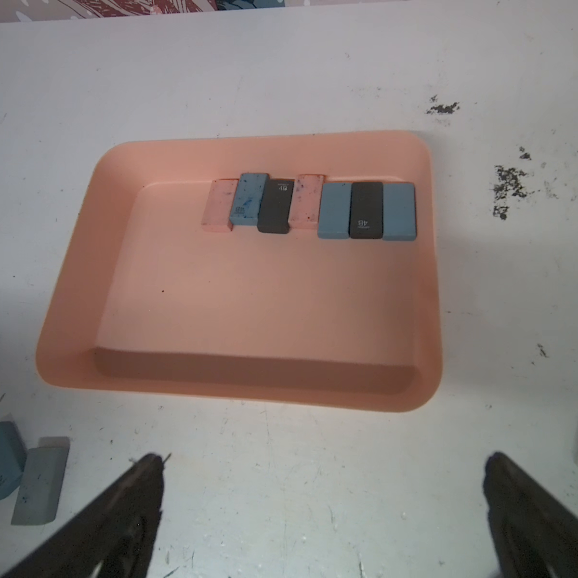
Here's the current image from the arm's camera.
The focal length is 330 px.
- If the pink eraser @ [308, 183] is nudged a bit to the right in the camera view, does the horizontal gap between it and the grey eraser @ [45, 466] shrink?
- no
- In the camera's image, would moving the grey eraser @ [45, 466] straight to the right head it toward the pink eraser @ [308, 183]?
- yes
